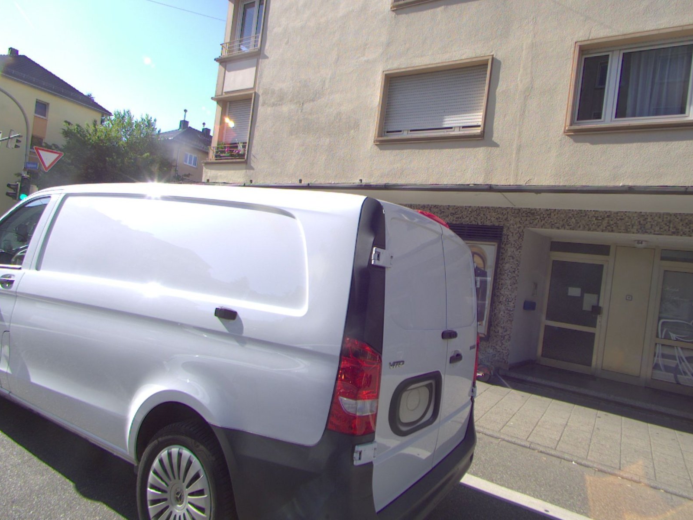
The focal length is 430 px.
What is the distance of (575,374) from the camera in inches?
300

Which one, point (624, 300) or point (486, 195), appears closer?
point (486, 195)

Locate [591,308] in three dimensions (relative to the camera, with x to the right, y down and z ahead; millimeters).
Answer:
(4567, 863, 7728)

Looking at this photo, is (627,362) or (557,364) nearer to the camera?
(627,362)

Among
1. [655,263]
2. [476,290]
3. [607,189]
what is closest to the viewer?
[476,290]

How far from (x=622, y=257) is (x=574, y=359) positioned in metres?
1.97

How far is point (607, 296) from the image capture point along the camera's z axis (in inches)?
298

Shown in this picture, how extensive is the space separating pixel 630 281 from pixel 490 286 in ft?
19.7

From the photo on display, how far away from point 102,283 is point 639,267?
26.7 feet

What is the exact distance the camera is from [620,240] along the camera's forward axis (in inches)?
281

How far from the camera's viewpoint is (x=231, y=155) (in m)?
11.7

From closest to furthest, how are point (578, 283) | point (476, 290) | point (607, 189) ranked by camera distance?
1. point (476, 290)
2. point (607, 189)
3. point (578, 283)

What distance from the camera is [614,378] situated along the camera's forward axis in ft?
24.1

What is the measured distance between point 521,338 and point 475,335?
551cm

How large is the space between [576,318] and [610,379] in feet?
3.81

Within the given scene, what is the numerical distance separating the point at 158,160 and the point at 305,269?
50.6m

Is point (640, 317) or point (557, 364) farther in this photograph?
point (557, 364)

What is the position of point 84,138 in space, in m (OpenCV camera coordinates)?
(-19.54, -8.73, 33.25)

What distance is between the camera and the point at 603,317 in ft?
24.8

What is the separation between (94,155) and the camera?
1294 inches

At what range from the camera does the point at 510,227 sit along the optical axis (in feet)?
24.0

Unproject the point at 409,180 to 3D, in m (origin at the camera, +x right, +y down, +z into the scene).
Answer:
(1.27, -1.53, 8.51)

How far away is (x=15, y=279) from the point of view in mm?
3207
